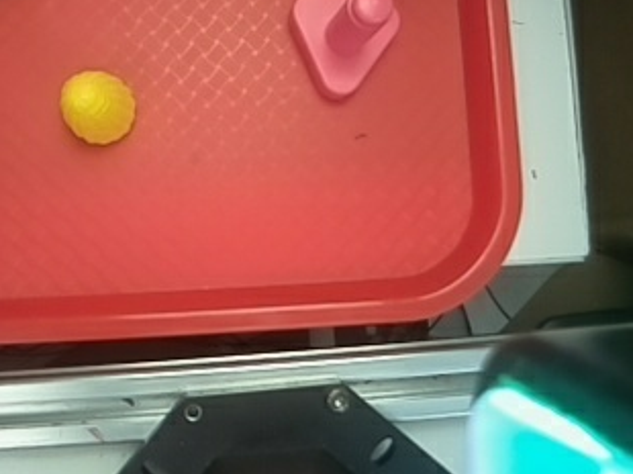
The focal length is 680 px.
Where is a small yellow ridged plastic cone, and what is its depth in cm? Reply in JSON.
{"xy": [96, 107], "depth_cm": 28.1}
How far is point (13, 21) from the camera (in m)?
0.302
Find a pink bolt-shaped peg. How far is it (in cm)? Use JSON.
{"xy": [346, 37], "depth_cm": 28.2}
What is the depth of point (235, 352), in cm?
30.4
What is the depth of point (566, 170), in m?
0.309
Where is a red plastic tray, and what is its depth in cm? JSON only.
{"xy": [15, 299], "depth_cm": 29.8}
